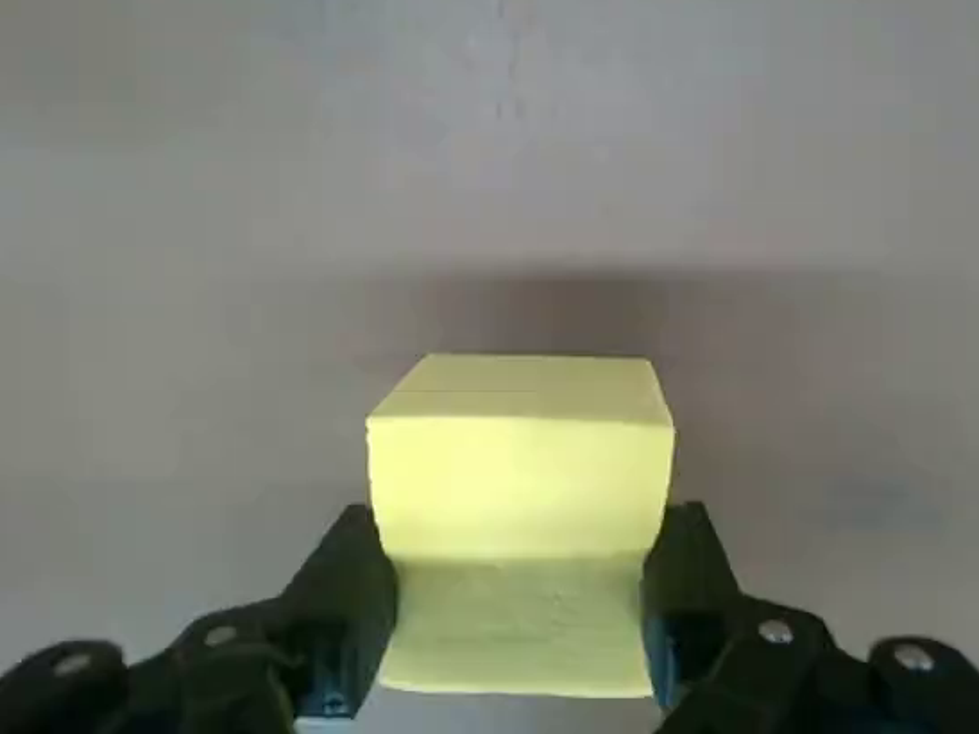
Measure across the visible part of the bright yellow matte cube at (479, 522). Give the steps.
Physical size ≈ 5.1 cm
Opposite edges: (377, 520), (658, 528)
Apparent size = sqrt((658 - 377)^2 + (528 - 520)^2) = 281 px
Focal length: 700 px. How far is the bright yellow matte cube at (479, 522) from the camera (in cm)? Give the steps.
Distance = focal length * physical size / apparent size = 700 * 5.1 / 281 = 12.7 cm
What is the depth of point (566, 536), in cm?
12.7
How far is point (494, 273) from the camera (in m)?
0.20
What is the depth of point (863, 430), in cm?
21.1
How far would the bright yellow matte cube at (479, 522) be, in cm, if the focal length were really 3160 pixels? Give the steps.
Distance = focal length * physical size / apparent size = 3160 * 5.1 / 281 = 57.4 cm
